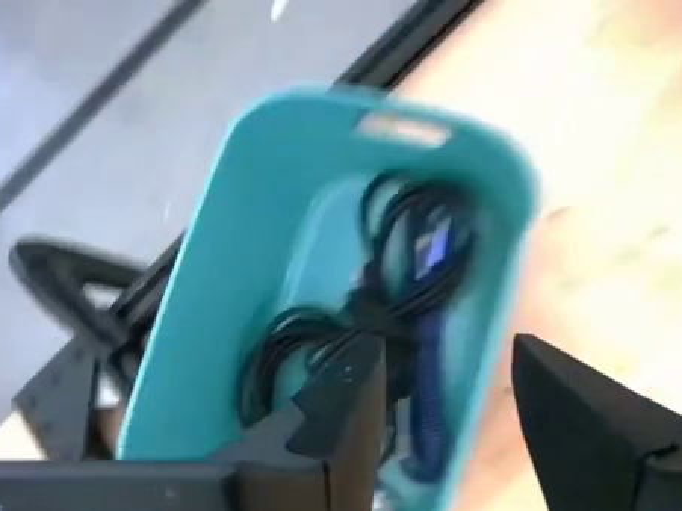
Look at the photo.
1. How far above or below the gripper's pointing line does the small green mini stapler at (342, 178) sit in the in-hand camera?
no small green mini stapler visible
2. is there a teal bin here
yes
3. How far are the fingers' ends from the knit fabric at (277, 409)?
no knit fabric visible
